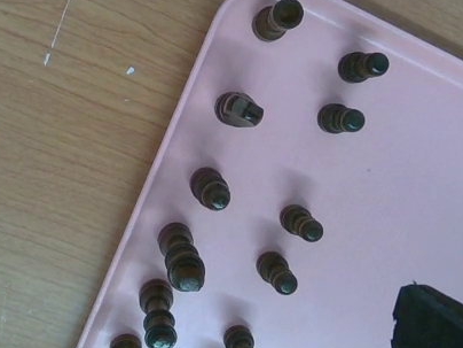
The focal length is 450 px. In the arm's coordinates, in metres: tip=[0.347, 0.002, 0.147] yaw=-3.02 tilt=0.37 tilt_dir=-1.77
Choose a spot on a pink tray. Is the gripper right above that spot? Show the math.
Pink tray: at (437, 195)
Spot straight below the gripper: (156, 197)
Gap right in the image ≈ 0.154 m
Gap up in the image ≈ -0.004 m
Image right, in the arm's axes = (cos(yaw), sin(yaw)) = (cos(-3.02), sin(-3.02)) = (-0.993, -0.121)
Image up, in the arm's axes = (-sin(yaw), cos(yaw)) = (0.121, -0.993)
Move = gap right × image right + gap up × image up = 0.154 × (-0.993, -0.121) + (-0.004) × (0.121, -0.993) = (-0.153, -0.015) m
Goal = tip + move = (0.347, 0.002) + (-0.153, -0.015) = (0.194, -0.013) m
Length of the move = √((-0.153)² + (-0.015)²) = 0.154 m
Lined up (within 0.02 m)? 0.154 ≥ 0.02, so no
